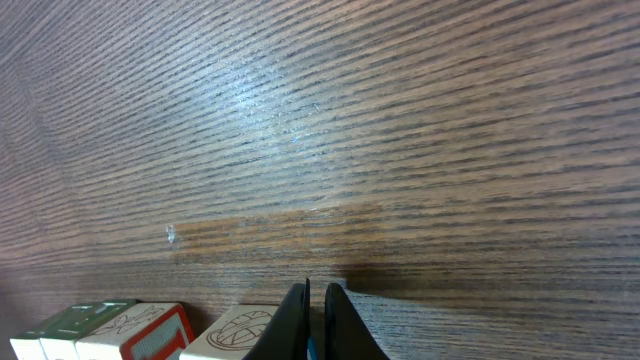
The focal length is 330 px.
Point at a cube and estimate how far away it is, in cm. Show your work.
Location: (147, 334)
Endpoints: (93, 331), (191, 331)
Size in pixels = 191 − 93 = 98 px
Real size ≈ 3.8 cm
Distance = focal length × real size ÷ size in pixels = 330 × 3.8 ÷ 98 = 12.8 cm
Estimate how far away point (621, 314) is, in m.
0.073
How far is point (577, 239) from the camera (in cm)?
7.3
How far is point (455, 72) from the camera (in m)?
0.075
